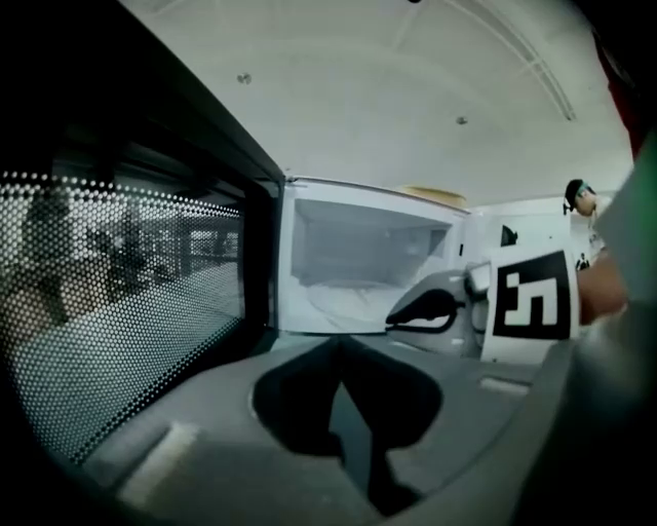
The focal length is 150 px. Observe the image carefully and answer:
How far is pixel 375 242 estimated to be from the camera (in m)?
0.50

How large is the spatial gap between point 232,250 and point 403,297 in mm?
207

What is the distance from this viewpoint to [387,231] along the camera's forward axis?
491 mm

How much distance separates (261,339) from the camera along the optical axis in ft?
0.55

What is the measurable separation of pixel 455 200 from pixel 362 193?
0.23m

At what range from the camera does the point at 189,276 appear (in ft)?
0.27

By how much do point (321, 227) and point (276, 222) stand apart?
0.30 m

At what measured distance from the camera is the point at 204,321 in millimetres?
95

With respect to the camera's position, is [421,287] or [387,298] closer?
[421,287]

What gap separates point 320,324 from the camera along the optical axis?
238 mm

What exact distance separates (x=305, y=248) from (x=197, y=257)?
38.5 cm

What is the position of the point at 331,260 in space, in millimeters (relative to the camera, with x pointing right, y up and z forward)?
(-8, 2, 501)

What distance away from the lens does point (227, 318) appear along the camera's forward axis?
0.408 ft

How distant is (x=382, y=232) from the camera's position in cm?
49.2

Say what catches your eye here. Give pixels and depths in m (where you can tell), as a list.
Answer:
- mesh-windowed door (123, 308)
- pale plate (335, 302): 0.301 m

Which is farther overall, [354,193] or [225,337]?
[354,193]

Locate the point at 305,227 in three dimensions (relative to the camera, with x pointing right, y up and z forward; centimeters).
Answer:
(-8.3, 9.9, 44.7)

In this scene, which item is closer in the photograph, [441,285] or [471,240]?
[441,285]
